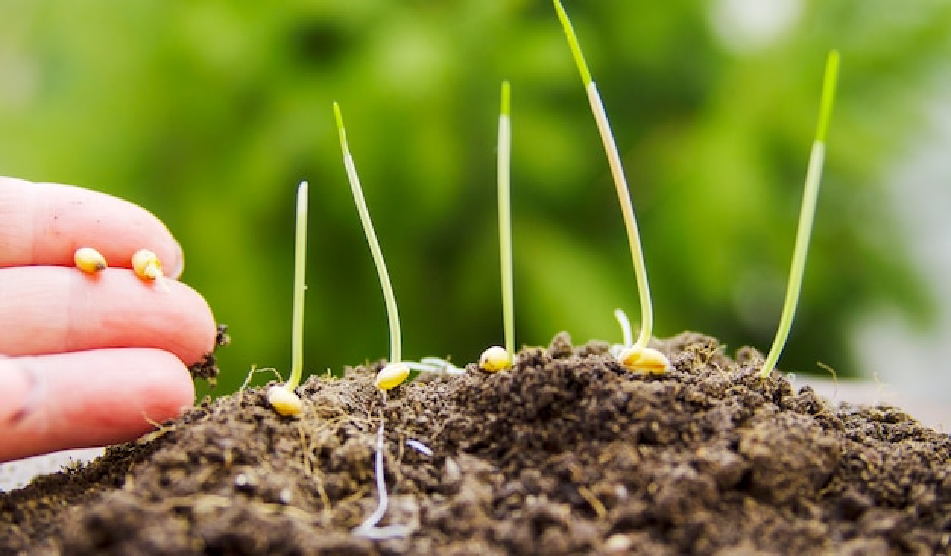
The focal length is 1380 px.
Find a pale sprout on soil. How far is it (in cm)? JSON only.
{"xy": [395, 360], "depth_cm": 25.2}
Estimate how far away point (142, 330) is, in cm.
25.4
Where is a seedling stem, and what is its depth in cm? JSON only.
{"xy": [805, 217], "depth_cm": 22.1}
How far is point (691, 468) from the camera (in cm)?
21.3
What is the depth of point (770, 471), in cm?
21.6
